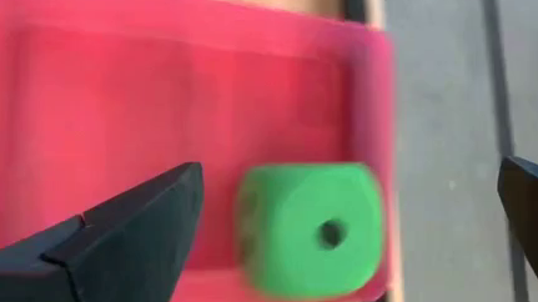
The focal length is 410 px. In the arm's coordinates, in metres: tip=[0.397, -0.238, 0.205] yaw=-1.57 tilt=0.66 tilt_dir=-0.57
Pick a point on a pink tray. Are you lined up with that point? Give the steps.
Pink tray: at (117, 79)
Going straight down, the gripper lands at: (226, 186)
Gap right in the image ≈ -0.079 m
Gap up in the image ≈ 0.072 m
Image right, in the arm's axes = (cos(yaw), sin(yaw)) = (cos(-1.57), sin(-1.57)) = (0.001, -1.000)
Image up, in the arm's axes = (-sin(yaw), cos(yaw)) = (1.000, 0.001)
Move = gap right · image right + gap up · image up = -0.079 · (0.001, -1.000) + 0.072 · (1.000, 0.001) = (0.072, 0.079) m
New position = tip + move = (0.397, -0.238) + (0.072, 0.079) = (0.469, -0.159) m
Length of the move = √(0.072² + 0.079²) = 0.107 m
Lined up (within 0.02 m)? 0.107 ≥ 0.02, so no
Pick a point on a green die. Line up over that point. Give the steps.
Green die: at (308, 205)
Going straight down, the gripper lands at: (226, 186)
Gap right in the image ≈ 0.034 m
Gap up in the image ≈ -0.011 m
Image right, in the arm's axes = (cos(yaw), sin(yaw)) = (cos(-1.57), sin(-1.57)) = (0.001, -1.000)
Image up, in the arm's axes = (-sin(yaw), cos(yaw)) = (1.000, 0.001)
Move = gap right · image right + gap up · image up = 0.034 · (0.001, -1.000) + (-0.011) · (1.000, 0.001) = (-0.011, -0.034) m
New position = tip + move = (0.397, -0.238) + (-0.011, -0.034) = (0.386, -0.272) m
Length of the move = √((-0.011)² + (-0.034)²) = 0.036 m
Lined up to begin with (within 0.02 m)? 0.036 ≥ 0.02, so no
